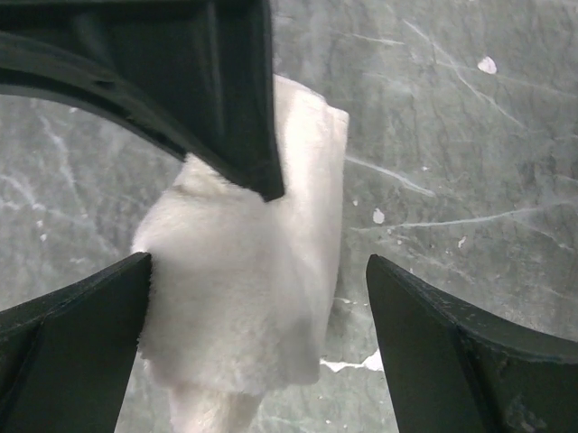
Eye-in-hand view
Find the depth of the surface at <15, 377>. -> 6.9 centimetres.
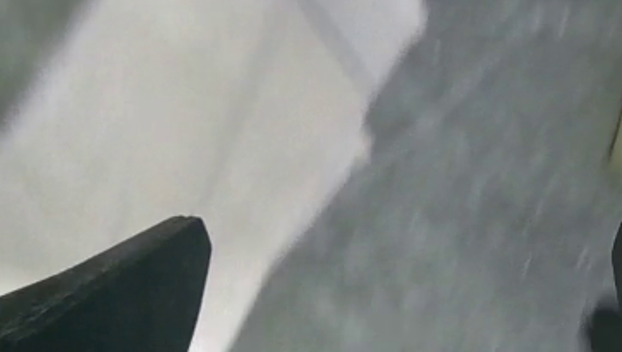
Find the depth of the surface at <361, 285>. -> 45.2 centimetres.
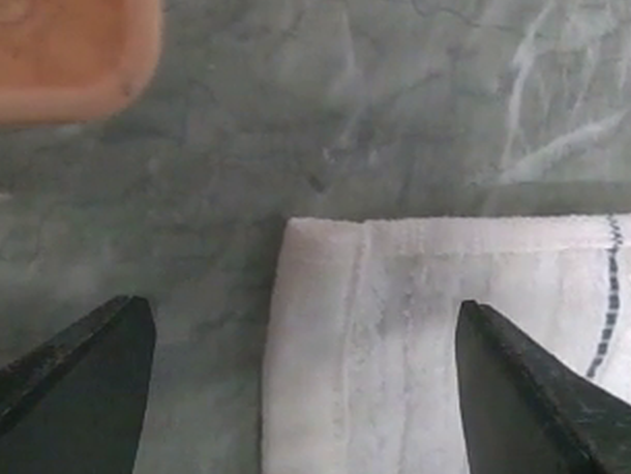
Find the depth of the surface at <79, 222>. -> 14.9 centimetres.
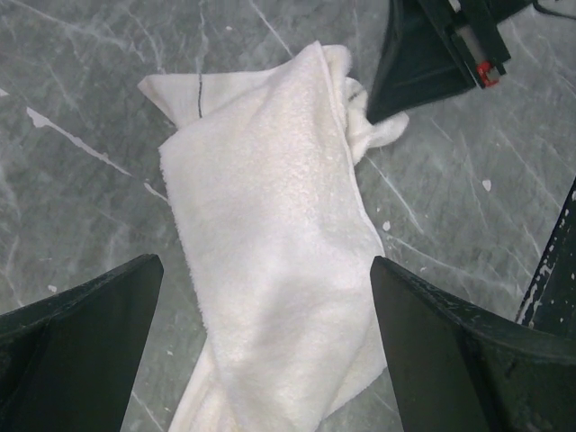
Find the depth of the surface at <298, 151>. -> 28.6 centimetres.
